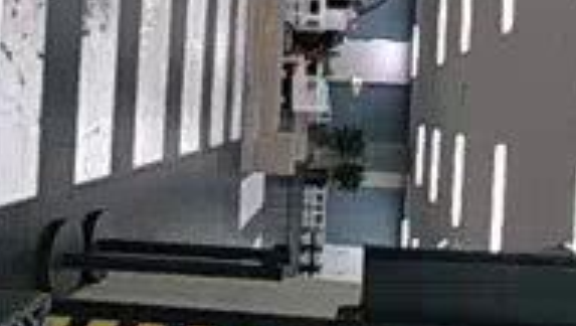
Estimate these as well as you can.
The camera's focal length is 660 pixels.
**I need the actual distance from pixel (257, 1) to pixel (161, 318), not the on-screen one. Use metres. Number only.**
5.76

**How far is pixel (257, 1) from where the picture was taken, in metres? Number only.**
7.10

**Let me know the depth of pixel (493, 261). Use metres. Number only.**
1.79

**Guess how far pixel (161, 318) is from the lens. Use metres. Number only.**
1.77

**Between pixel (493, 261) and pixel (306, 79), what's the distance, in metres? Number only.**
7.85

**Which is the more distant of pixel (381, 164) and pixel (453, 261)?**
pixel (381, 164)

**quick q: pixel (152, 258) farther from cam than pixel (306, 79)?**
no

